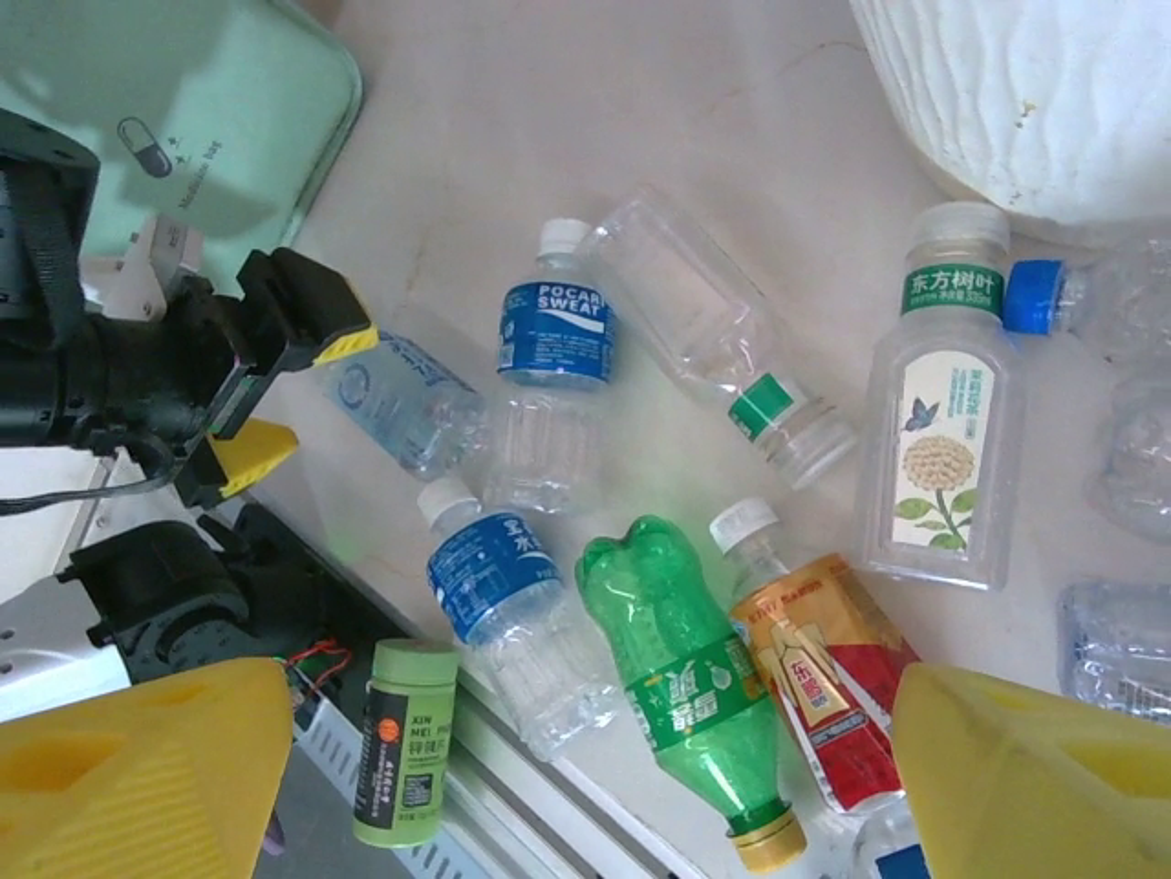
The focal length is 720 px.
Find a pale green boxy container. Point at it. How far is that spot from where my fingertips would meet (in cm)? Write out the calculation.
Where the fingertips would meet: at (592, 697), depth ≈ 9.4 cm
Pale green boxy container: at (412, 682), depth ≈ 40.7 cm
Ahead = object depth − fingertip depth = 40.7 − 9.4 = 31.3 cm
Right of the fingertips ≈ -9.7 cm
Down from the fingertips ≈ 10.4 cm
Straight-line distance = √(ahead² + right² + down²) = √(31.3² + (-9.7)² + 10.4²) = 34.4 cm
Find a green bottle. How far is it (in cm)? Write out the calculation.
Pixel: (698, 694)
Edge pixels: (641, 723), (753, 672)
Size in the image = √((753 − 641)² + (723 − 672)²) = 123 px
Actual size ≈ 5.4 cm
Distance = focal length × actual size ÷ size in the image = 720 × 5.4 ÷ 123 = 31.6 cm
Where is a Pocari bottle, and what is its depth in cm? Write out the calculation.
Pixel: (498, 586)
Edge pixels: (433, 482), (586, 727)
Size in the image = √((586 − 433)² + (727 − 482)²) = 289 px
Actual size ≈ 15.8 cm
Distance = focal length × actual size ÷ size in the image = 720 × 15.8 ÷ 289 = 39.4 cm
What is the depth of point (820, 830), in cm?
33.2
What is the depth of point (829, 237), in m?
0.363
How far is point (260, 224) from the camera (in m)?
0.537
